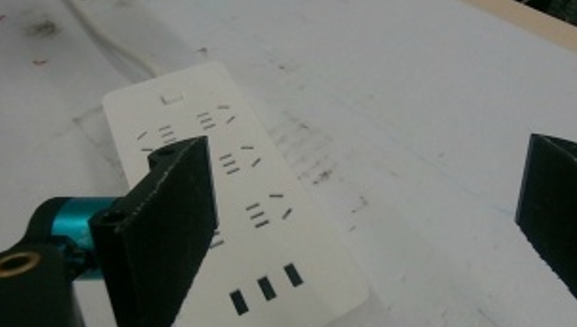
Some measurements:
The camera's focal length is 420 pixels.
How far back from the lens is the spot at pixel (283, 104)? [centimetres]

32.7 cm

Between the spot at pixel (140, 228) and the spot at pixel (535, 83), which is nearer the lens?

The spot at pixel (140, 228)

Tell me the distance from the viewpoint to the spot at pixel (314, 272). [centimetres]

19.8 cm

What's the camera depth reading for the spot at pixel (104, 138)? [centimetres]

31.4 cm

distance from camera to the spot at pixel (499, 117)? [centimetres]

30.2 cm

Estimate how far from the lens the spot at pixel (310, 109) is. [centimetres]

32.1 cm

